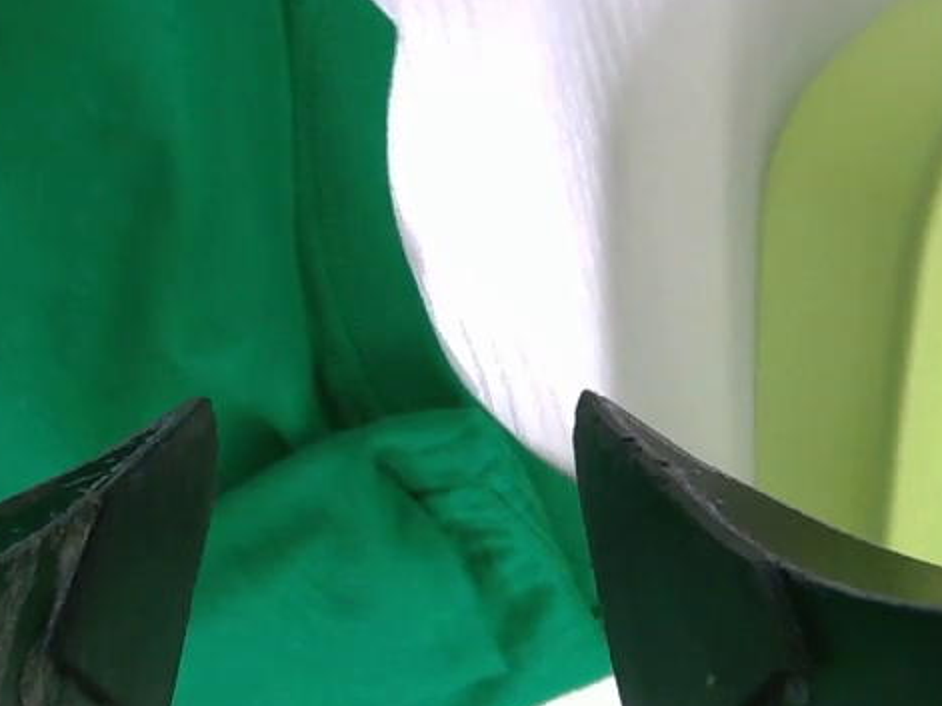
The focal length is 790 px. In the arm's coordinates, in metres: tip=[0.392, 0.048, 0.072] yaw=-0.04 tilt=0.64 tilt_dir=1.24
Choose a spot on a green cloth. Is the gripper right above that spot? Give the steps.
Green cloth: at (83, 75)
Going straight down, the gripper lands at: (356, 332)
Error right in the picture ~ -0.059 m
Error up in the picture ~ 0.062 m
Picture right, in the arm's axes = (cos(yaw), sin(yaw)) = (cos(-0.04), sin(-0.04)) = (0.999, -0.040)
Picture up, in the arm's axes = (-sin(yaw), cos(yaw)) = (0.040, 0.999)
Move = error right * picture right + error up * picture up = -0.059 * (0.999, -0.040) + 0.062 * (0.040, 0.999) = (-0.056, 0.064) m
Target = tip + move = (0.392, 0.048) + (-0.056, 0.064) = (0.336, 0.112) m
Length of the move = sqrt((-0.056)**2 + 0.064**2) = 0.085 m
Lined up (within 0.02 m)? 0.085 >= 0.02, so no
